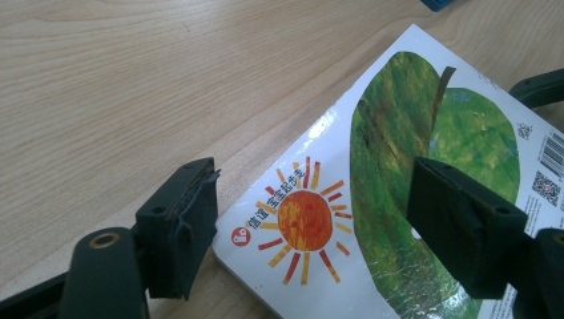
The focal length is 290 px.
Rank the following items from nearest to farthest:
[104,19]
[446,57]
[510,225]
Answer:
[510,225]
[104,19]
[446,57]

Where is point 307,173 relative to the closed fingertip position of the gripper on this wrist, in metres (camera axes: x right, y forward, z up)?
(0.002, 0.013, 0.001)

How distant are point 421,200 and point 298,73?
101 millimetres

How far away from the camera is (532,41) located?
0.240 metres

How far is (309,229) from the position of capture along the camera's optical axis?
0.383 ft

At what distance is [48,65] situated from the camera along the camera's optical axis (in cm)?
13.0

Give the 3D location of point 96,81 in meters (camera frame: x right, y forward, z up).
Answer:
(-0.086, 0.133, 0.036)

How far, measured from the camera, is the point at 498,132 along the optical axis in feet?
0.513

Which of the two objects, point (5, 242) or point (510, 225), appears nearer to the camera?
point (510, 225)

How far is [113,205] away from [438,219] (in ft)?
0.377

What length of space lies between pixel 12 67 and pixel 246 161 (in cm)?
11.1

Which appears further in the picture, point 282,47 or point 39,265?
point 282,47

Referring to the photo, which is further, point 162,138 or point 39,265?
point 162,138

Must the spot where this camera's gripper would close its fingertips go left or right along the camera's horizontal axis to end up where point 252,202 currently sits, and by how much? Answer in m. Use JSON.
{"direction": "left", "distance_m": 0.022}

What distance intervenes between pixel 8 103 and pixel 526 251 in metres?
0.182

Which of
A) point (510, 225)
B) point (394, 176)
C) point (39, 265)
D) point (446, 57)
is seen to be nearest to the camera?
point (510, 225)

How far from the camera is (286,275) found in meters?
0.109

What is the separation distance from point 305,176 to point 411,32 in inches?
4.80

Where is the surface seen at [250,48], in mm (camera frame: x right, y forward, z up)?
(-18, 163, 63)

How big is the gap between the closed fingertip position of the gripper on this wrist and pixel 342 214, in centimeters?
2.4

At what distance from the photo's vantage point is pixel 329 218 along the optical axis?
120 mm

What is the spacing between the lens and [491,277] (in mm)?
67

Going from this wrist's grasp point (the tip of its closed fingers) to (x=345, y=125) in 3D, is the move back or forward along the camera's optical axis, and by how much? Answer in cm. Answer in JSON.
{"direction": "forward", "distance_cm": 2.6}

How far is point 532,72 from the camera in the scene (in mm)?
221

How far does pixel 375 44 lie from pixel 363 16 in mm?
26

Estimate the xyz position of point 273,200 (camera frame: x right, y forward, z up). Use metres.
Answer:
(-0.004, 0.119, -0.017)

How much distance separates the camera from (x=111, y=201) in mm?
113
